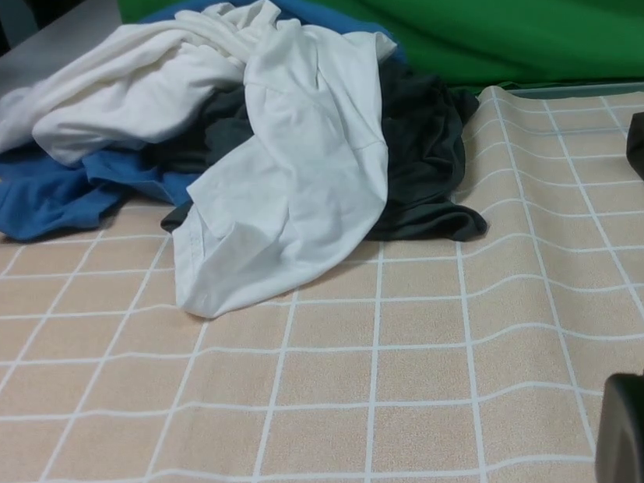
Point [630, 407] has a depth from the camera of 99 millimeters.
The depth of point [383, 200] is 438 millimeters.
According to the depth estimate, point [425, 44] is 605 millimeters from the camera.
